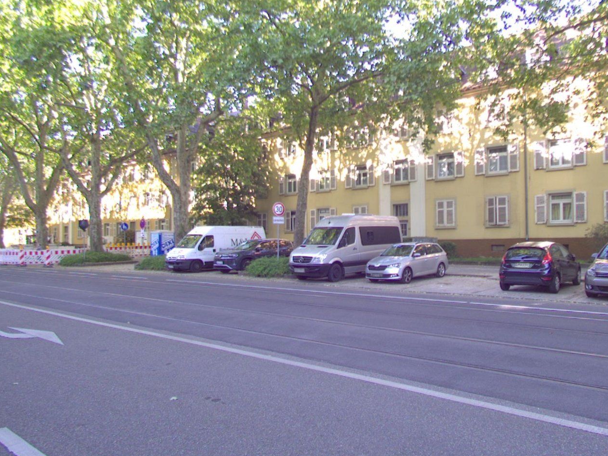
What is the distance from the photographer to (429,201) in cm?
3027

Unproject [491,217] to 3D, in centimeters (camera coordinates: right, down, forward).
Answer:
(1095, -57, 2733)

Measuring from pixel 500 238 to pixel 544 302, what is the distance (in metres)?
16.3

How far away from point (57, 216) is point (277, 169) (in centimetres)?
4334

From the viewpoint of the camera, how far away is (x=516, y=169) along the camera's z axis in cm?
2645

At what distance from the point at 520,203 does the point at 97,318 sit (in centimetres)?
2332

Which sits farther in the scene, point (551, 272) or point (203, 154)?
point (203, 154)

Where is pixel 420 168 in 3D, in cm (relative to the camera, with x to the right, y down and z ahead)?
(756, -374, 3072)

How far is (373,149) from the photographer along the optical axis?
1317 inches

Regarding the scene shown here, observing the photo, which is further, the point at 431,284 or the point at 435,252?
the point at 435,252

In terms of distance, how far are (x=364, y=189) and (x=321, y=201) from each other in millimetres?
4204

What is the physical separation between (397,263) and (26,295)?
11.6 m

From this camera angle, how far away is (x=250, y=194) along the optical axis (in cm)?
3878

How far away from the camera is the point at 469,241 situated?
28412mm

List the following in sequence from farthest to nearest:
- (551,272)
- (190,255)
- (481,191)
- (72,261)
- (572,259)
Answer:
(72,261)
(481,191)
(190,255)
(572,259)
(551,272)

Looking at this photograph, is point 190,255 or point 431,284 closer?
point 431,284

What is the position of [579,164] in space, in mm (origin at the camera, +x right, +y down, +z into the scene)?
(14440, -3247, 24146)

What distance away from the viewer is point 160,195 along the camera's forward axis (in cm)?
5195

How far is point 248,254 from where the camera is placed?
77.2 feet

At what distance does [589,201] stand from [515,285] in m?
13.0

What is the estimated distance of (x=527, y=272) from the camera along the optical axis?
532 inches

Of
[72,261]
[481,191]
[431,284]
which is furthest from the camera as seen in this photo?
[72,261]

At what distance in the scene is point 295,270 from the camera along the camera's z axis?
18619 millimetres
